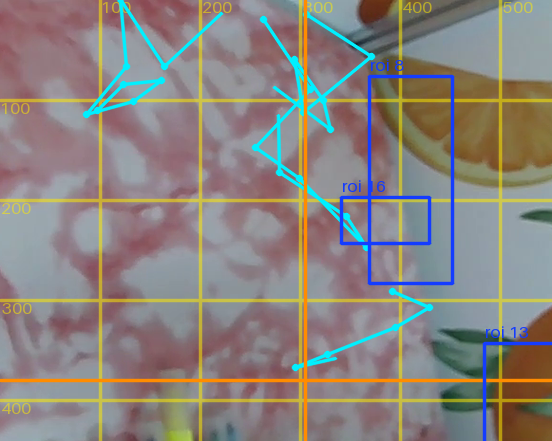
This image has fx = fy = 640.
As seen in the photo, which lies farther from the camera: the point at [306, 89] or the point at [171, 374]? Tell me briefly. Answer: The point at [306, 89], by depth.
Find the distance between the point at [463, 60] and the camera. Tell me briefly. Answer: Roughly 752 mm from the viewpoint.
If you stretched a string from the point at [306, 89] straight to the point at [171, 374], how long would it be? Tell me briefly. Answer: 346 mm or so.
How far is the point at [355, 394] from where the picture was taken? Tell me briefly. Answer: Around 545 mm.
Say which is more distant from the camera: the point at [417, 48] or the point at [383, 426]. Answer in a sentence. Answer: The point at [417, 48] lies farther out.
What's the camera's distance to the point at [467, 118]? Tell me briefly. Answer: Approximately 750 mm.
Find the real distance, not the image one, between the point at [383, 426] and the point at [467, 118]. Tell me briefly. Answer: Looks like 381 mm.
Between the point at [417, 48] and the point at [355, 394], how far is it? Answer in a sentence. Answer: My estimate is 451 mm.
